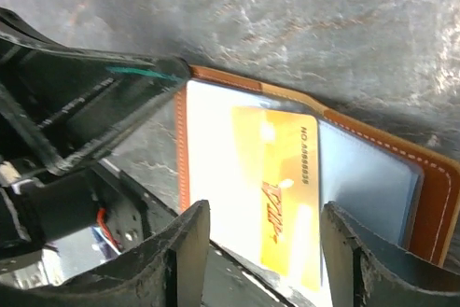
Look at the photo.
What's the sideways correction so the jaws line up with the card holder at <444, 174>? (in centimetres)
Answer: Right by 6 centimetres.
